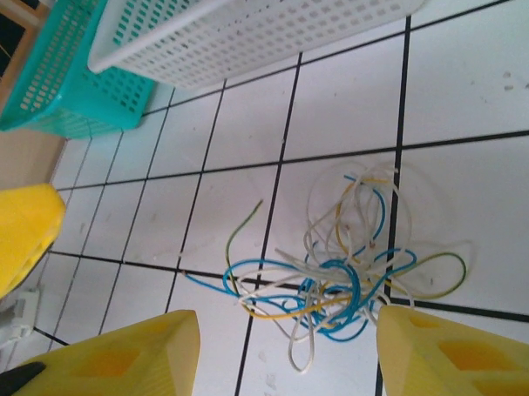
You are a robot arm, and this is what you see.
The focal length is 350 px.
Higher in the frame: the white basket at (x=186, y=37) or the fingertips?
the white basket at (x=186, y=37)
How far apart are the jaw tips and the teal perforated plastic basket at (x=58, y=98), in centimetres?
roughly 37.8 cm
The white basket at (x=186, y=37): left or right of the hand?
left
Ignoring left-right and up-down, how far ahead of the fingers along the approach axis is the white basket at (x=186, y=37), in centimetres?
roughly 25.1 cm
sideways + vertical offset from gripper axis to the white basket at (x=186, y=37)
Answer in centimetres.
left by 8.0 cm, up by 6.6 cm
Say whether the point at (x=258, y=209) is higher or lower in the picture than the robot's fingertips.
higher
